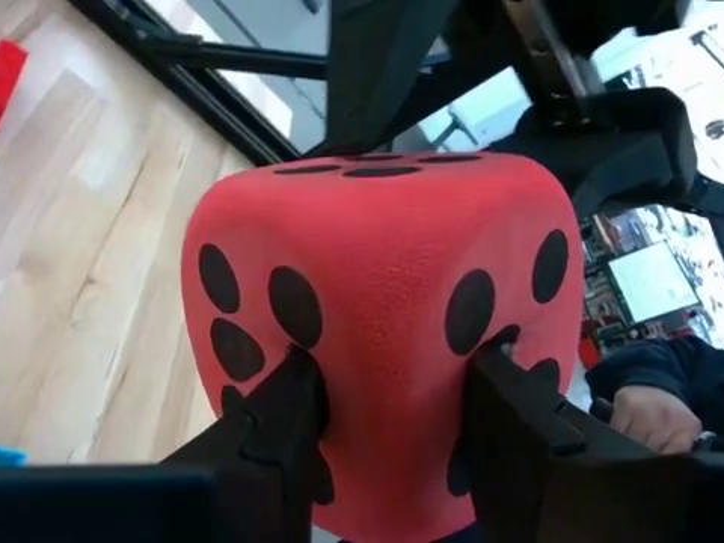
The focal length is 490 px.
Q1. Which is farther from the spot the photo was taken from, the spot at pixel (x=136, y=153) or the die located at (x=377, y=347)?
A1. The spot at pixel (x=136, y=153)

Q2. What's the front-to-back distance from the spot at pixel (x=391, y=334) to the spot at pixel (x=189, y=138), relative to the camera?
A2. ~44.3 cm

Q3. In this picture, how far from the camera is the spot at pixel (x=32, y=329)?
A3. ~30.8 cm

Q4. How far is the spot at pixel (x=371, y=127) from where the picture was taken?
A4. ~10.4 cm

